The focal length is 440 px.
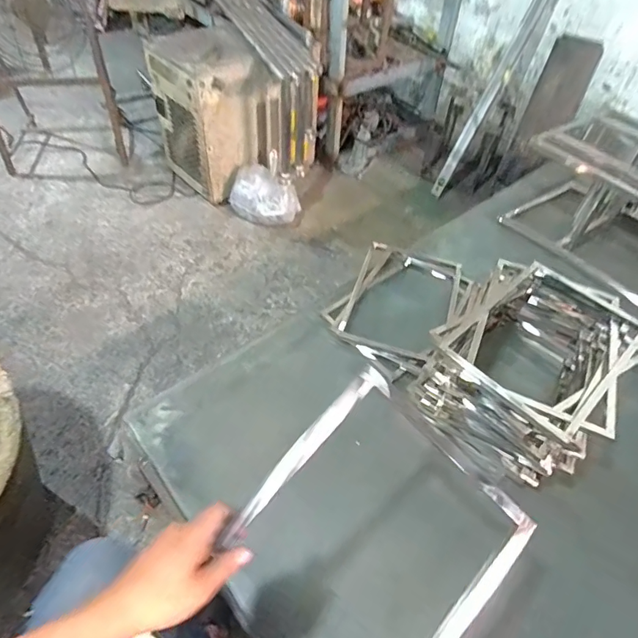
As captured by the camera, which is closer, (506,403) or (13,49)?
(506,403)

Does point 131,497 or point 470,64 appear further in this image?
point 470,64

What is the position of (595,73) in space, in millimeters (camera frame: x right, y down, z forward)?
(957, -851, 1520)

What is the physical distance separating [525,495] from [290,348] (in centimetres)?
56.9

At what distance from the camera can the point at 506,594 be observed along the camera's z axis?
72.0cm

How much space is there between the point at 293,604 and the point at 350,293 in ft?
2.207

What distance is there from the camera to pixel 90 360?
121.6 cm

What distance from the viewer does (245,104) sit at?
58.24 inches

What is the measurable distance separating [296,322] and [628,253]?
104.4 centimetres

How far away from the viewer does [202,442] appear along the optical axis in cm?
88.4

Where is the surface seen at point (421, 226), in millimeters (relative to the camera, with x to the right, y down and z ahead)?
(395, -355, 1683)

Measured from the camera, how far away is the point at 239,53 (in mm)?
1384

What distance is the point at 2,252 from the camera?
1.488 m

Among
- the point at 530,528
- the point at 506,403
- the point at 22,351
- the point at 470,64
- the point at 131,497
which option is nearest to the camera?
the point at 530,528

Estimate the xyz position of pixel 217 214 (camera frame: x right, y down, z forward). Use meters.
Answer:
(-0.379, -0.391, 1.637)

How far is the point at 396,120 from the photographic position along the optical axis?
2061mm

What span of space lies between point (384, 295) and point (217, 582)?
0.830 metres

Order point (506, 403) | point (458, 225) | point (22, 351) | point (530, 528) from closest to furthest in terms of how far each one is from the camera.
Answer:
point (530, 528), point (506, 403), point (22, 351), point (458, 225)

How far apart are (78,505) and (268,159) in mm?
1262

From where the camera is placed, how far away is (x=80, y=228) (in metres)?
1.569

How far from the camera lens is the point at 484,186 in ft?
6.092

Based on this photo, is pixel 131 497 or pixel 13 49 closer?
pixel 131 497

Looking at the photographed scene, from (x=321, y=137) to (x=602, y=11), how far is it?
3.442 feet
